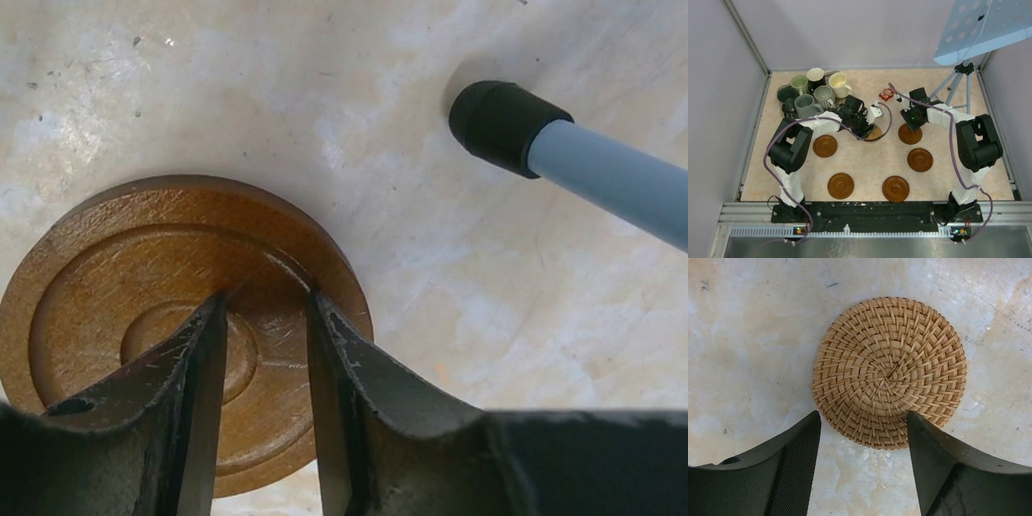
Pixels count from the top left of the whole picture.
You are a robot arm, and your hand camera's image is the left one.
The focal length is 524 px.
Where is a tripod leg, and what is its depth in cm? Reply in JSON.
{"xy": [663, 208], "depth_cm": 9.5}
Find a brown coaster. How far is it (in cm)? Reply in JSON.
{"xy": [120, 287], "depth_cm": 14.6}
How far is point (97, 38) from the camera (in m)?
0.128
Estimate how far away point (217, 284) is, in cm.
14.8
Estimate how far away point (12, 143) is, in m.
0.136
